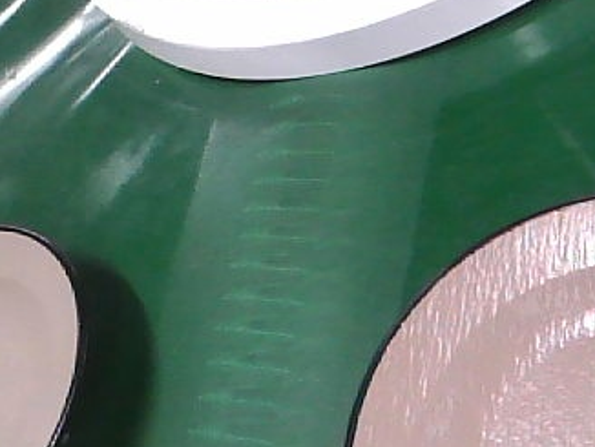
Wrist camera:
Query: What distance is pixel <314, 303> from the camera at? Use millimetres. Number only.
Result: 472
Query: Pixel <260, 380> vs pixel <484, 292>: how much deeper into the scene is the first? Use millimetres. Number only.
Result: 78
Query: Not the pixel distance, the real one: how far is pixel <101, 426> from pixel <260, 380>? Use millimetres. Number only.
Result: 99
